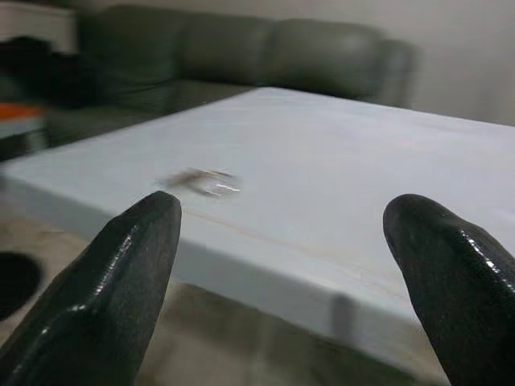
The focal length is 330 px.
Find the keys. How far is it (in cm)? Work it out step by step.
Position in the image: (202, 181)
Endpoints: (165, 177), (241, 187)
Apparent size = √((241 − 165)² + (187 − 177)²) = 77 px
Physical size ≈ 7.3 cm
Depth = focal length × physical size / apparent size = 330 × 7.3 / 77 = 31.3 cm
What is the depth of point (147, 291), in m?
0.073
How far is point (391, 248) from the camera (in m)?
0.100
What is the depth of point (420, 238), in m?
0.082
